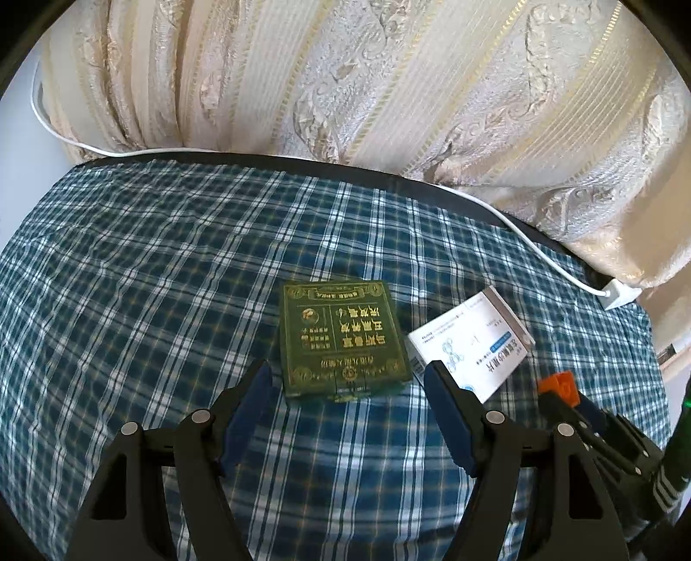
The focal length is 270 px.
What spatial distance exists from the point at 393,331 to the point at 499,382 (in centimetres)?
8.2

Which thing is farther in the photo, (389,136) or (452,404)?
(389,136)

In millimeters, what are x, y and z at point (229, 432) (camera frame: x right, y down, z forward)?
(-35, 42, 66)

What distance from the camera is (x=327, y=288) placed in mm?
151

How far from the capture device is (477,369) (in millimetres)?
148

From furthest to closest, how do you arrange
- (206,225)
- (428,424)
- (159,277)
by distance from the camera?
(206,225) > (159,277) > (428,424)

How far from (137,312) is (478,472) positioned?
211 millimetres

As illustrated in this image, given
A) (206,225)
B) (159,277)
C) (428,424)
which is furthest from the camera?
(206,225)

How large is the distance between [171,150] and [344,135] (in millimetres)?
248

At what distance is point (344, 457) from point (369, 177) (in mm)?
283

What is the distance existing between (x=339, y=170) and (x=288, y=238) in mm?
136

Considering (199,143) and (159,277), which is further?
(199,143)

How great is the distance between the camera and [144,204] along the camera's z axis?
211mm

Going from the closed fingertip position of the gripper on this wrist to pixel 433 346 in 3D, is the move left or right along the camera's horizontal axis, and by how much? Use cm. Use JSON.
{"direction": "right", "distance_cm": 5.3}

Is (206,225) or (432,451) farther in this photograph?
(206,225)

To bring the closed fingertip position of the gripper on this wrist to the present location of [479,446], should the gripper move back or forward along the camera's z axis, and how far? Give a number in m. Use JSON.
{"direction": "back", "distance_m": 0.070}

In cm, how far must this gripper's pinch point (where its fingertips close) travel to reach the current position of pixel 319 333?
2.0

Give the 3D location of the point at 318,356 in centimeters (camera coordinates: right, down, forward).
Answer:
(-1.3, 3.1, 12.6)

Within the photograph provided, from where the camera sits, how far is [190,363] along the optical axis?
0.138m

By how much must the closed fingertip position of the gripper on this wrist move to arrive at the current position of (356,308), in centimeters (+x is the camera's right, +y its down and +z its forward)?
(0.6, -2.6, 1.6)

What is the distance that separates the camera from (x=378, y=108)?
0.236 meters

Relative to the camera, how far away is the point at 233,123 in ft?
0.846

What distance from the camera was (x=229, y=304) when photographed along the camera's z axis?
16.8 cm

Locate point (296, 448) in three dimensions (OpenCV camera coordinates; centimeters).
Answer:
(-2.7, 8.4, 12.3)

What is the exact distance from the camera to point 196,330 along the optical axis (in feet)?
0.497

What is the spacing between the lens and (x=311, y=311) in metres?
0.140

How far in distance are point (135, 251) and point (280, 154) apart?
210mm
